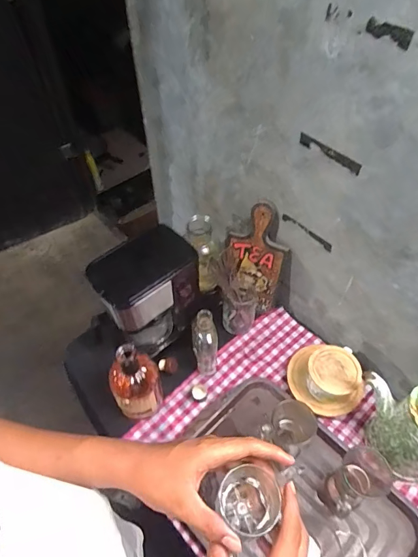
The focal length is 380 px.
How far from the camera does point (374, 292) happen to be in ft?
2.352

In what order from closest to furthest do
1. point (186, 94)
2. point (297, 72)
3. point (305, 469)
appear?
point (297, 72), point (305, 469), point (186, 94)

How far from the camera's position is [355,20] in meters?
0.490

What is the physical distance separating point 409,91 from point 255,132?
12.54 inches

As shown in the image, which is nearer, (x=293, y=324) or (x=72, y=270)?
(x=293, y=324)

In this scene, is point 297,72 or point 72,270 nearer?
point 297,72

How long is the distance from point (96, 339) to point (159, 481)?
0.612 m

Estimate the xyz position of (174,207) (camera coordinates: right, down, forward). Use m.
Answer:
(-0.108, -0.224, 1.184)

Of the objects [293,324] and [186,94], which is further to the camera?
[293,324]

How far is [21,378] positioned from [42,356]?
0.139 metres

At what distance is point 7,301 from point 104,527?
6.212 feet

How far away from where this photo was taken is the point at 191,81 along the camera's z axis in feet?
2.661

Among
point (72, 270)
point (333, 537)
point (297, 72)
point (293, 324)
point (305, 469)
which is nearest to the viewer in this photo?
point (297, 72)

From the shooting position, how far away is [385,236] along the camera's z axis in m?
0.631

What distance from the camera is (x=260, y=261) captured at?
34.51 inches

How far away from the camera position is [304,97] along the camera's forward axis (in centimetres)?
62.0

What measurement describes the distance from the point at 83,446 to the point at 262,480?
0.590 feet

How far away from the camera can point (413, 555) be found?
637 millimetres

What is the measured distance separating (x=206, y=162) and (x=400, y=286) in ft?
1.712

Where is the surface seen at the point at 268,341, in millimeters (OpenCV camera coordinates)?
(144, 152, 913)

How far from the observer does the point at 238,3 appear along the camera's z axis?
61.8 centimetres

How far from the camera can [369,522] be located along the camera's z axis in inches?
26.83

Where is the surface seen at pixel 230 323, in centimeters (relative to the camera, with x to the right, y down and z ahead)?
(5.1, 10.9, 91.7)
